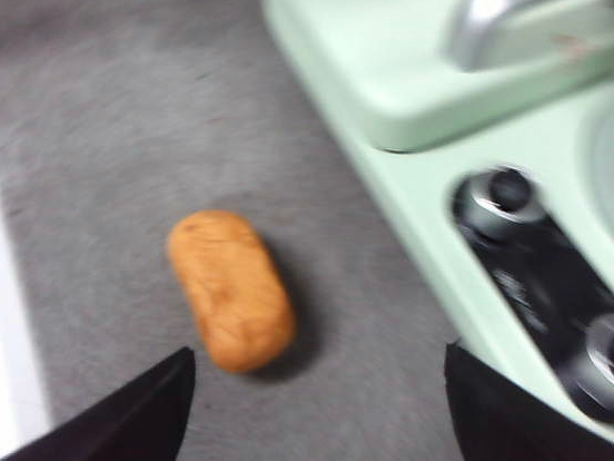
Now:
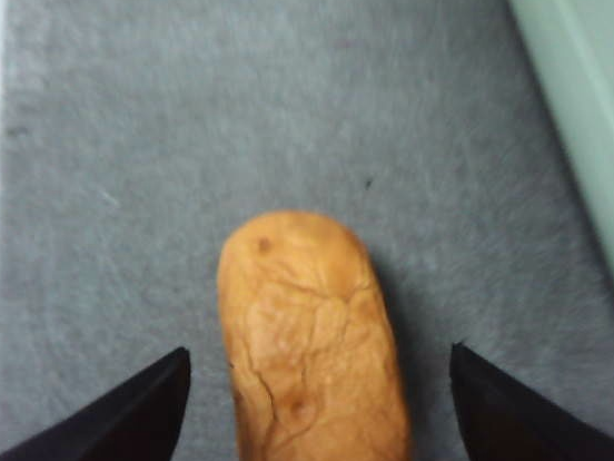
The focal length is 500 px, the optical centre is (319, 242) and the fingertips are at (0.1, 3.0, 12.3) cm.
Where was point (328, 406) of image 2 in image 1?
[239, 289]
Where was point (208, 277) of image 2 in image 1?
[163, 269]
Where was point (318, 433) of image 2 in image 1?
[237, 302]
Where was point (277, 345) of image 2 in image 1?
[207, 268]
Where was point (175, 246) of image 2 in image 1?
[138, 255]
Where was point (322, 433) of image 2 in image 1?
[238, 302]
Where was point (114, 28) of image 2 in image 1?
[64, 138]
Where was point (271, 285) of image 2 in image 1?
[198, 243]
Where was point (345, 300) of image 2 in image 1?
[237, 240]
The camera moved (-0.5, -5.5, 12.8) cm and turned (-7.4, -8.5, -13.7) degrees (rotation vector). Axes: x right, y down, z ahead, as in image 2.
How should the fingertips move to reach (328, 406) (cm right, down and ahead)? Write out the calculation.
In image 1: (239, 289)
Lens distortion: small
Corrected for the turn = (239, 289) rotated by (7.4, 8.5, 13.7) degrees = (312, 213)
Shift in y = 213 − 406 = -193 px
Pixels from centre = 213 − 242 = -29 px
Depth = (focal length × move down − pixels from centre × move ahead) ÷ shift = (500 × (-5.5) − (-29) × 12.8) ÷ (-193) = (-2750 − (-371.2)) ÷ (-193) = -2378.8 ÷ (-193) = 12.3 cm
Right of the camera = (x − centre x) × depth ÷ focal length = (328 − 319) × 12.3 ÷ 500 = 0.2 cm
Down from the camera = (y − centre y) × depth ÷ focal length = (406 − 242) × 12.3 ÷ 500 = 4.0 cm
From the fingertips = (right, down, depth) − fingertips = (0.2, 4.0, 12.3) − (0.1, 3.0, 12.3) = (0.1, 1.0, 0.0) cm
Is that point where the fingertips would close? yes
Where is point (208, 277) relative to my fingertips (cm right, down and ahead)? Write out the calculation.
In image 1: (163, 269)
Lens distortion: small
Corrected for the turn = (163, 269) rotated by (7.4, 8.5, 13.7) degrees = (246, 177)
Shift in y = 177 − 277 = -100 px
Pixels from centre = 177 − 242 = -65 px
Depth = (focal length × move down − pixels from centre × move ahead) ÷ shift = (500 × (-5.5) − (-65) × 12.8) ÷ (-100) = (-2750 − (-832)) ÷ (-100) = -1918 ÷ (-100) = 19.2 cm
Right of the camera = (x − centre x) × depth ÷ focal length = (208 − 319) × 19.2 ÷ 500 = -4.3 cm
Down from the camera = (y − centre y) × depth ÷ focal length = (277 − 242) × 19.2 ÷ 500 = 1.3 cm
From the fingertips = (right, down, depth) − fingertips = (-4.3, 1.3, 19.2) − (0.1, 3.0, 12.3) = (-4.4, -1.7, 6.9) cm
Is that point where the fingertips would close? no
